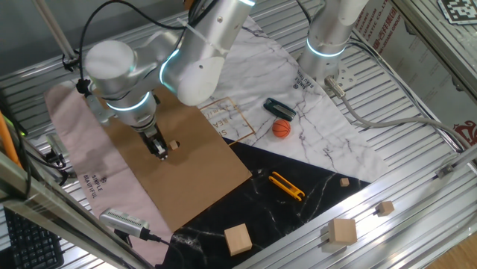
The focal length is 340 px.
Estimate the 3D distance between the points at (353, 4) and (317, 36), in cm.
16.2
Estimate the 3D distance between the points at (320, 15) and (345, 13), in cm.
8.8
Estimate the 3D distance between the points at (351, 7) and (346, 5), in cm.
1.6
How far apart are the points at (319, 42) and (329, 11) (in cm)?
11.1
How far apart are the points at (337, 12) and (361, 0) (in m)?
0.065
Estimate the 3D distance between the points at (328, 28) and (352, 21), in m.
0.069
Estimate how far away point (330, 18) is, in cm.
96.3
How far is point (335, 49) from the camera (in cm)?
105.8
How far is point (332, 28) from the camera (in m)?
0.983
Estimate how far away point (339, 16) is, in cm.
93.9
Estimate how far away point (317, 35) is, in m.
1.035
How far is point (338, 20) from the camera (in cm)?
95.3
